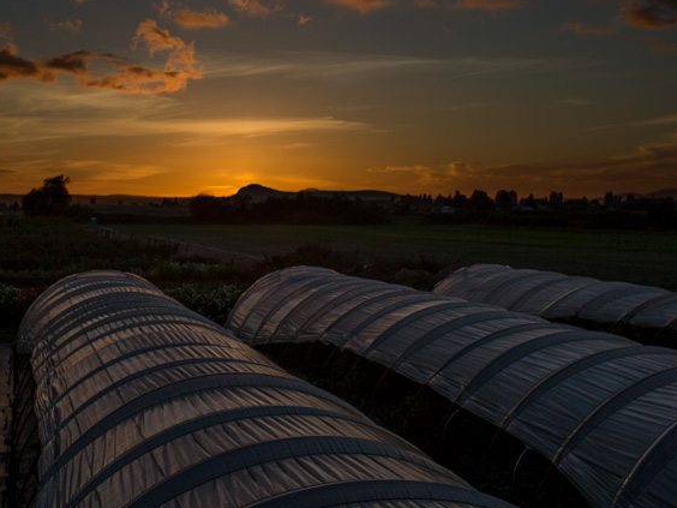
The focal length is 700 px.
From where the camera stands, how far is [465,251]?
58452 millimetres

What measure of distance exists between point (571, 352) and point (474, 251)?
47.0 meters

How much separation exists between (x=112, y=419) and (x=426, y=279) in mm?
23457

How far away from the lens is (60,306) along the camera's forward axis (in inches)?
677

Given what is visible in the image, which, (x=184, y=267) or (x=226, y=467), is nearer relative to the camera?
(x=226, y=467)

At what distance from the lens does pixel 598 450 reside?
9380mm

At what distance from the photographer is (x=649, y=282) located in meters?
39.5

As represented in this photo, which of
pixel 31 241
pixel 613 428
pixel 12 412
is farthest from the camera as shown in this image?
pixel 31 241

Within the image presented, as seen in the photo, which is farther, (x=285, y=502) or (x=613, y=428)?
(x=613, y=428)

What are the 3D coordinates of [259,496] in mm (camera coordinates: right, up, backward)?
(-624, -1879, -5552)

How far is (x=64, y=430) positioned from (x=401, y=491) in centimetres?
453

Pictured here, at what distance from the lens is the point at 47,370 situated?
11.7m

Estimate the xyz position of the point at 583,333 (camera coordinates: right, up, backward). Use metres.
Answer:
(4.17, -1.34, -12.69)

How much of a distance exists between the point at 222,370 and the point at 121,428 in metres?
1.94

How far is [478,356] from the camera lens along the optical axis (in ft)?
40.9

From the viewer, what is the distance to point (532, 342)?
40.0ft

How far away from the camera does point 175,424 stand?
23.0ft

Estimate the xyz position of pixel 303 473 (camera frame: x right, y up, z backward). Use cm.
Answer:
(-31, -181, -594)

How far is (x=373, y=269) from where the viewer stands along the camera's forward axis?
32827 mm

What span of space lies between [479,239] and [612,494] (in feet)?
210

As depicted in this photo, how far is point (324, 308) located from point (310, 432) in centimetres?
1131

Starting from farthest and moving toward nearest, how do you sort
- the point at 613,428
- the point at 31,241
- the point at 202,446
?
the point at 31,241 → the point at 613,428 → the point at 202,446

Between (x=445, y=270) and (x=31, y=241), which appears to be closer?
(x=445, y=270)
